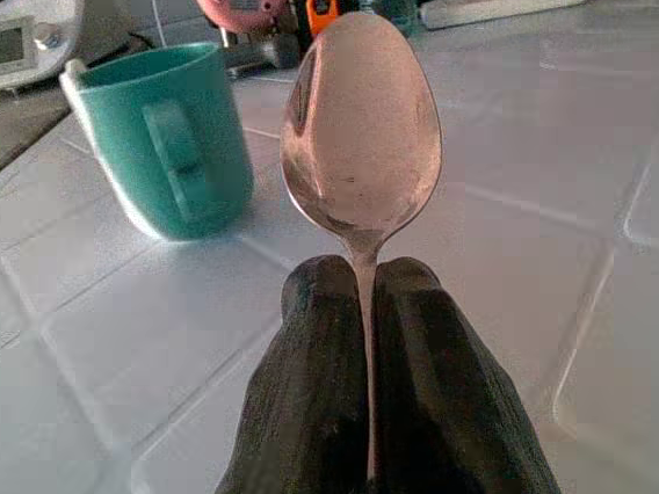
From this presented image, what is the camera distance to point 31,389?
191mm

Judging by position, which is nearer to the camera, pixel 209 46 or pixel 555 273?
pixel 555 273

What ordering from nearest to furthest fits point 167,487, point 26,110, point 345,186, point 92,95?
point 345,186, point 167,487, point 92,95, point 26,110

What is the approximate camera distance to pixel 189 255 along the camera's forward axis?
0.253 m

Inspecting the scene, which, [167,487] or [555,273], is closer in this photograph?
[167,487]

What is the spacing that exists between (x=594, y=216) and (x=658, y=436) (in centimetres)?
11.9

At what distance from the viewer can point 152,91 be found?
19.7cm

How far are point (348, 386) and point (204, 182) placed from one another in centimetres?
17.6

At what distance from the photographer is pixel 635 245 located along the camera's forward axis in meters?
0.207

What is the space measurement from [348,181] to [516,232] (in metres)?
0.135

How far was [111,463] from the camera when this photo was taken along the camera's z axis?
15.7cm

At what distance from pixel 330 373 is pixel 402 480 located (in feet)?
0.063

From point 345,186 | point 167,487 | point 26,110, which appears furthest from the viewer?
point 26,110

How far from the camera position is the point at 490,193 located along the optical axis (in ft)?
0.845

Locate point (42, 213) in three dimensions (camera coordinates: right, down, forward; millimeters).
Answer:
(-205, -24, 329)

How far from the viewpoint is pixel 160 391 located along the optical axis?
180mm

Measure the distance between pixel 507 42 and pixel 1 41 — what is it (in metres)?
0.697

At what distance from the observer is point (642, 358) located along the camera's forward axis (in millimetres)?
159

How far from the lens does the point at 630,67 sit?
0.373 m

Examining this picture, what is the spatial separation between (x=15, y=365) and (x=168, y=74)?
5.67 inches

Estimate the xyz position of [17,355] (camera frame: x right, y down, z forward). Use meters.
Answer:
(-0.142, 0.049, 0.209)

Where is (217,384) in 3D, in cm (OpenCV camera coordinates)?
(-4.3, 5.3, 17.8)

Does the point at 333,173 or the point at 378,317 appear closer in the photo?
the point at 378,317
